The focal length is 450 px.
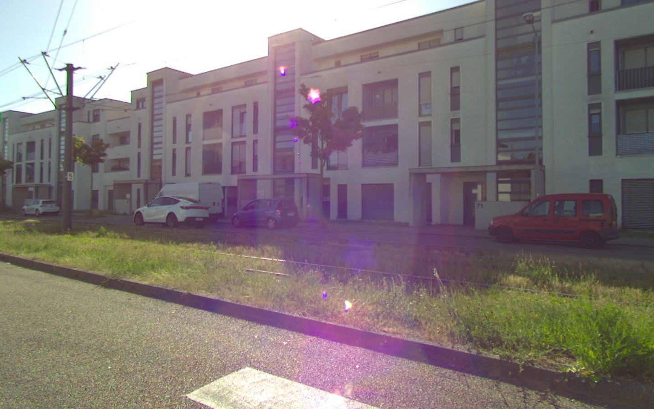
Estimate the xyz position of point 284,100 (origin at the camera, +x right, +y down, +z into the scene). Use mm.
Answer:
(-3287, -7693, 33989)

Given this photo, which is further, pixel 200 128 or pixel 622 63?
pixel 200 128

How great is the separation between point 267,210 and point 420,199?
7921 millimetres

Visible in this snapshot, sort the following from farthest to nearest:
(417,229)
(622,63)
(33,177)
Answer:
(33,177) > (622,63) > (417,229)

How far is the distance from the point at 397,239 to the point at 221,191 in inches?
564

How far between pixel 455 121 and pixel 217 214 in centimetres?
1376

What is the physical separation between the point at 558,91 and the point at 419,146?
7386 mm

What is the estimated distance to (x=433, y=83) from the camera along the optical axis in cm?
2572

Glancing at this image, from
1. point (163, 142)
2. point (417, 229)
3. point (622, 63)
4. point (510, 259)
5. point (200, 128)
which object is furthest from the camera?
point (163, 142)

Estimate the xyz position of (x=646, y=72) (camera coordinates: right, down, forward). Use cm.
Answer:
(1393, -564, 2042)

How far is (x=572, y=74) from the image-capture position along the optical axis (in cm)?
2190

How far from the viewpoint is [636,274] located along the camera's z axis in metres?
8.86

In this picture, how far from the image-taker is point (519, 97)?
23.4 meters

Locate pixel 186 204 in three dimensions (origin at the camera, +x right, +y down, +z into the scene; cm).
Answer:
(-679, 2, 2151)

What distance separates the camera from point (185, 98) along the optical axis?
38.5m

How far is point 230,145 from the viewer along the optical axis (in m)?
35.3

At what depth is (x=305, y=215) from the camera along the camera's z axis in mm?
31846

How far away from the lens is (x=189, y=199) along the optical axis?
2164 cm

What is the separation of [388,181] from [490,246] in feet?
45.5

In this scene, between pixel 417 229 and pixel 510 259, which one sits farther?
pixel 417 229

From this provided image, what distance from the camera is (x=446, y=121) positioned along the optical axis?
25.4 metres

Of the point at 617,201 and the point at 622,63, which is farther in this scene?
the point at 622,63

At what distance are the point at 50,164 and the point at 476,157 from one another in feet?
164
